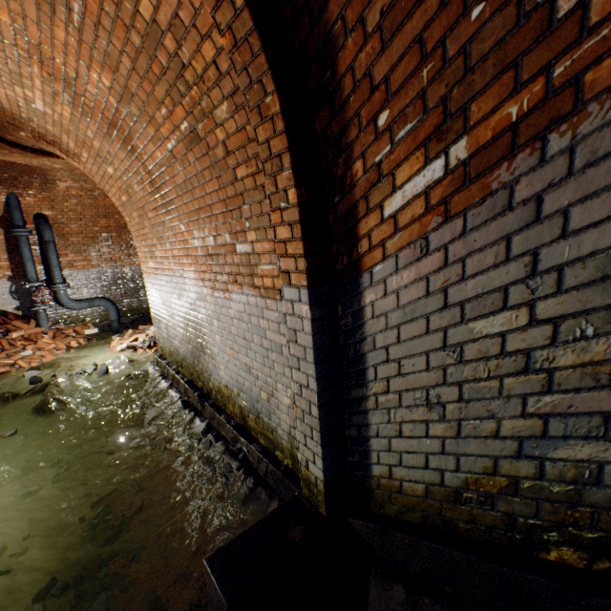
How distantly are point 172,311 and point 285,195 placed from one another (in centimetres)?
385

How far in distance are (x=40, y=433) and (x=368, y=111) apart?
579cm

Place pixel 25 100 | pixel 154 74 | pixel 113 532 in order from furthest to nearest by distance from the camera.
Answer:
pixel 25 100
pixel 113 532
pixel 154 74

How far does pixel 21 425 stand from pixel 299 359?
5.03m

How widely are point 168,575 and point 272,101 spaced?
346cm

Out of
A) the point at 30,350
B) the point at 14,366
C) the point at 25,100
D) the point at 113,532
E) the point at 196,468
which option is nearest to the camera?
the point at 113,532

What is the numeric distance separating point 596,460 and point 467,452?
1.51 ft

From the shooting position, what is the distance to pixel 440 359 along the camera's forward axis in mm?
1419

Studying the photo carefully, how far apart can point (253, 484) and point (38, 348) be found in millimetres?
7355

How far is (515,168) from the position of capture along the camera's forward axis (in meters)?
1.05

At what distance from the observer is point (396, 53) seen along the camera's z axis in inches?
48.6

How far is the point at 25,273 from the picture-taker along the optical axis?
7.59m

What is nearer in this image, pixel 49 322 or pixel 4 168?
pixel 4 168

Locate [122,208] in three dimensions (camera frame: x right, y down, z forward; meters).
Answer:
(-3.22, -1.71, 5.38)

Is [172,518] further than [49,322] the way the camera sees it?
No

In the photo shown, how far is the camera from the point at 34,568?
2754mm

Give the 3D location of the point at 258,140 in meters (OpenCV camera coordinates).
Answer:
(-0.26, -0.91, 1.69)

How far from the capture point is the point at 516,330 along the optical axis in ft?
3.79

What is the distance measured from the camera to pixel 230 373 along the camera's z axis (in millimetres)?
3457

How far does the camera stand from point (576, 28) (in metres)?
0.87

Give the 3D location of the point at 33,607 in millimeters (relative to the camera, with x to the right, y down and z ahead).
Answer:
(-2125, 2364, 2391)

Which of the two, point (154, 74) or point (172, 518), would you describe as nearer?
point (154, 74)

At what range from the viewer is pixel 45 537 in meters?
3.06
